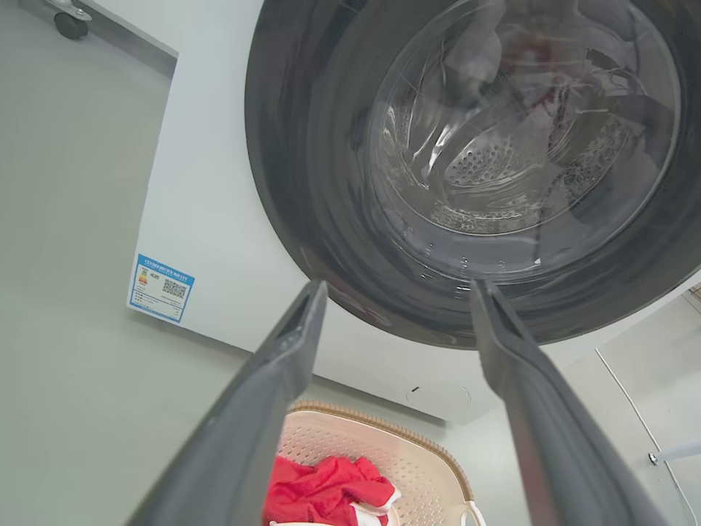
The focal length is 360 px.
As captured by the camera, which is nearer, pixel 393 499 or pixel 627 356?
pixel 393 499

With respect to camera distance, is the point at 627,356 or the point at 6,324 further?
the point at 627,356

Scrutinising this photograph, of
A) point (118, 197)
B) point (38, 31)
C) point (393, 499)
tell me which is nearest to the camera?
point (393, 499)

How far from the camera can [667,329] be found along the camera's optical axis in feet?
5.552

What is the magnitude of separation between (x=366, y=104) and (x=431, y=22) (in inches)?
3.18

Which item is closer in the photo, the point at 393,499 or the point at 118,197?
the point at 393,499

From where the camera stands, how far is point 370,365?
1.844 ft

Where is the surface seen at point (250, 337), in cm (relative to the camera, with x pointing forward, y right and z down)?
(54.9, -14.7, 11.2)

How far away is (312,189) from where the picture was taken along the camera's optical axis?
35.4 cm

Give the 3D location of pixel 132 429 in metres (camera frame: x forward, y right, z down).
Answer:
(0.466, -0.273, 0.210)

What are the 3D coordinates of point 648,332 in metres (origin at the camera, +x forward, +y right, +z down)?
(1.544, 1.462, 0.341)

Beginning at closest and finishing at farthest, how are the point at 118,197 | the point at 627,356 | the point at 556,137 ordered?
the point at 556,137 → the point at 118,197 → the point at 627,356

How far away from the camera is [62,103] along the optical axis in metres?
0.792

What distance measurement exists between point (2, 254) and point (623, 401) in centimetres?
161.0

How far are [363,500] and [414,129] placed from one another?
0.450m

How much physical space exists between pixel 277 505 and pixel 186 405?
20.2cm

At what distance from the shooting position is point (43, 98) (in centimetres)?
77.5

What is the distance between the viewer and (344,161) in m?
0.346

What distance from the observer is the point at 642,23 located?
9.68 inches

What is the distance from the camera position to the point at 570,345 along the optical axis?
473 mm

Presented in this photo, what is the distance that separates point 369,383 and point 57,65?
0.985 metres

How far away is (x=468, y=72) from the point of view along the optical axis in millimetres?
315

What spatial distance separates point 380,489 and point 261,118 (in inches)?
17.86
